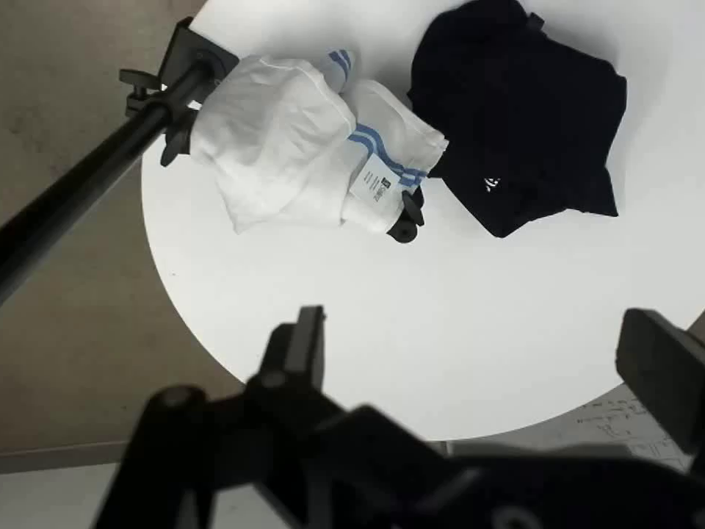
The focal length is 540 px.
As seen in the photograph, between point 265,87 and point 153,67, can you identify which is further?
point 153,67

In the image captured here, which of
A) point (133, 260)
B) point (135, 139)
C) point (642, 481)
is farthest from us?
point (133, 260)

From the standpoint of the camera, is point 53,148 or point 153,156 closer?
point 153,156

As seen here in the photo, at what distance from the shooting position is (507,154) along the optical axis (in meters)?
0.654

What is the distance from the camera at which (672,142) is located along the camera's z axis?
0.721m

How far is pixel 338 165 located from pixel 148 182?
401mm

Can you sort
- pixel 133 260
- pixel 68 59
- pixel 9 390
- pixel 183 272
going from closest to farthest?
pixel 183 272 < pixel 68 59 < pixel 133 260 < pixel 9 390

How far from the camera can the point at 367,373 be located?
3.155 feet

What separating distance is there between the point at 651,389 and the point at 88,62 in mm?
1586

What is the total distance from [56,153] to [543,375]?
4.627 ft

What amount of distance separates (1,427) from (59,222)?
2174mm

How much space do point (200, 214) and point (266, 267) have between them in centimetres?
12.9

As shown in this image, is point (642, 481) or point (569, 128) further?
point (569, 128)

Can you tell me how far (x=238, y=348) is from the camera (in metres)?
0.949

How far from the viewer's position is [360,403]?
1.000m

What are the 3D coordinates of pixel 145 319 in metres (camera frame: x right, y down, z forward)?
(-0.690, 0.183, 1.818)

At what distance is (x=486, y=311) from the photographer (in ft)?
2.888

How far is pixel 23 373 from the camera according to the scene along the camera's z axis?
1.954 metres

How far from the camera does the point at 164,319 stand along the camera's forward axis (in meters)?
1.817

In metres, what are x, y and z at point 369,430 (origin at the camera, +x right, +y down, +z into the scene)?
(0.003, 0.029, 0.094)

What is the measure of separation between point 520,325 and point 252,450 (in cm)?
83.8

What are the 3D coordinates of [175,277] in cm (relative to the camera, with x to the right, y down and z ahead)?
(-28.4, 2.1, 87.7)

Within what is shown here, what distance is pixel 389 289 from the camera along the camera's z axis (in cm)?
86.5
